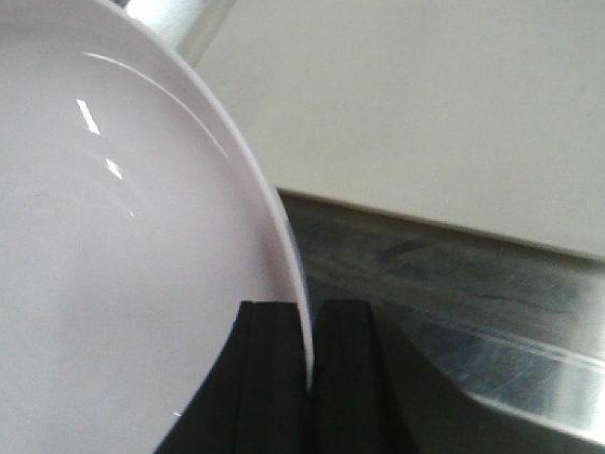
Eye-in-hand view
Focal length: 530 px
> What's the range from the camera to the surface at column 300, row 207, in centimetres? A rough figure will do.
roughly 35 cm
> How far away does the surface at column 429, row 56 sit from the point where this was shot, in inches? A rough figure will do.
roughly 15 in
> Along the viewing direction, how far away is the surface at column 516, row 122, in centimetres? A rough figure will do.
roughly 34 cm
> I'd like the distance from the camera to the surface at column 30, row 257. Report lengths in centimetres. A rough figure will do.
roughly 17 cm
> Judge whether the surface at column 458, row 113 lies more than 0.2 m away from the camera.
yes
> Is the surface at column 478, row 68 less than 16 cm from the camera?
no
